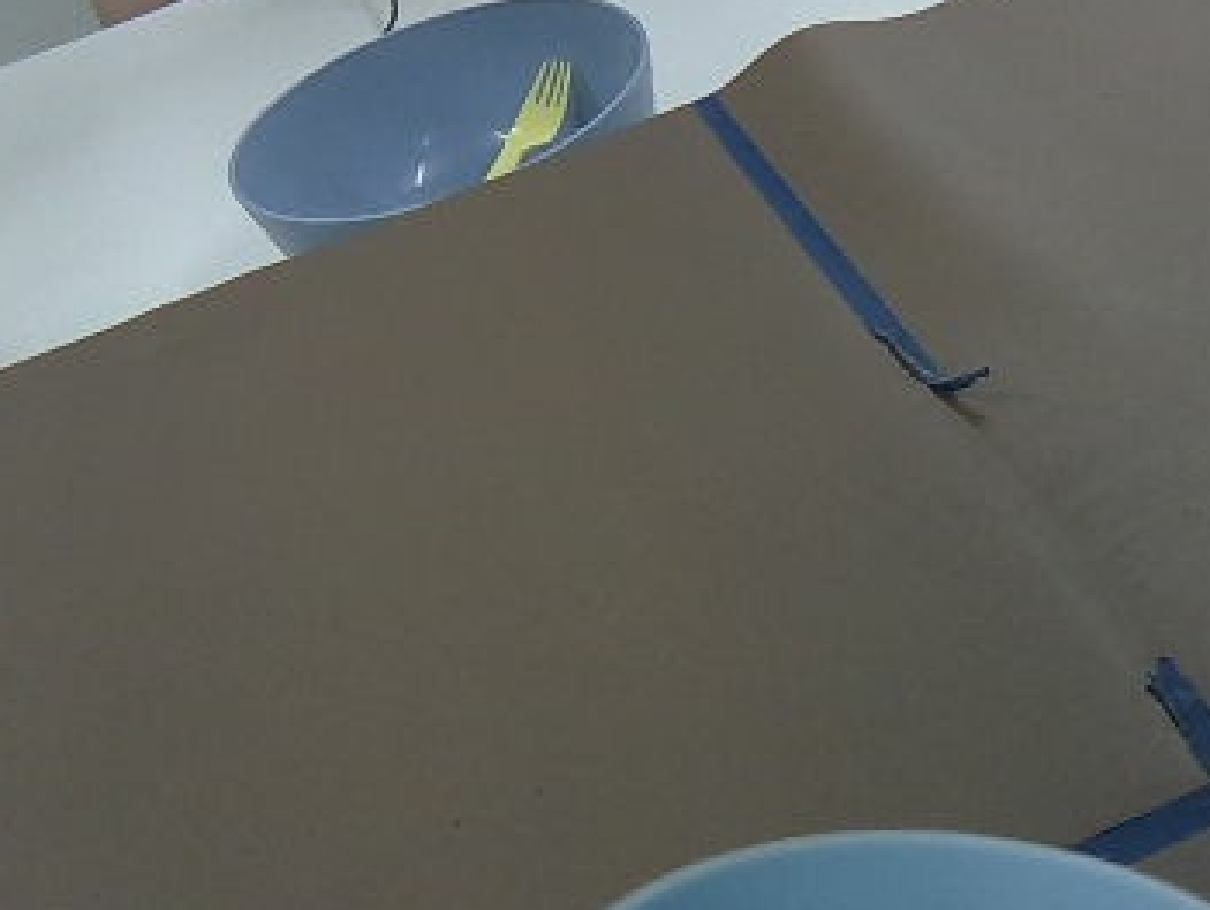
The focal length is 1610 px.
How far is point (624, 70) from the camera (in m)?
0.756
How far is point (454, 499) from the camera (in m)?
0.486
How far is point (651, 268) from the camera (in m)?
0.559
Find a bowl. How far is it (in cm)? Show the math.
Location: (395, 129)
Opposite edges: (236, 189), (637, 28)
Size in the image = √((637 - 236)² + (189 - 28)²) = 432 px
Physical size ≈ 19.4 cm
Depth = focal length · physical size / size in the image = 1610 · 19.4 / 432 = 72.3 cm
